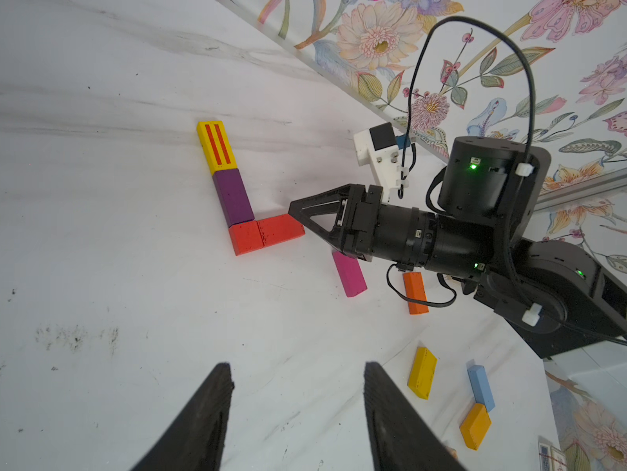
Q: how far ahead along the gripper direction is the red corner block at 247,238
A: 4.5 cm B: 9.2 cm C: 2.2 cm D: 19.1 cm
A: D
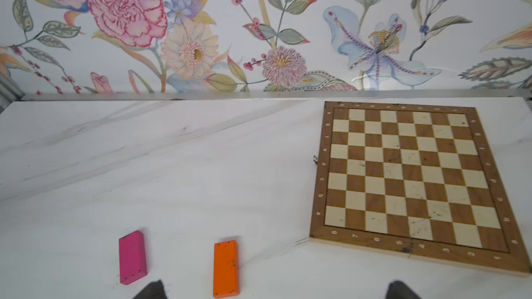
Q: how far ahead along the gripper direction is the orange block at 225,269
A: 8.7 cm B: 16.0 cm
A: B
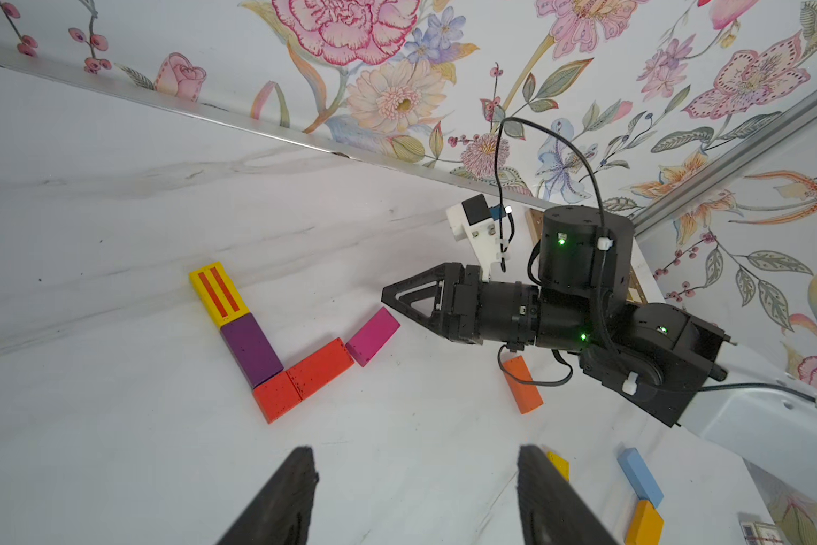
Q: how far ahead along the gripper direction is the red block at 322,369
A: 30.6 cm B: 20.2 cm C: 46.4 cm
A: B
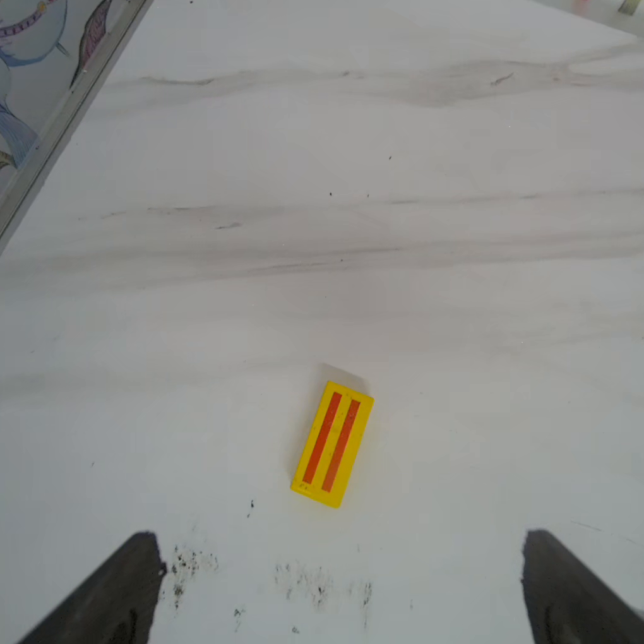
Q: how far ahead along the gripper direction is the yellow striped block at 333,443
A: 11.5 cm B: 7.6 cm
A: A
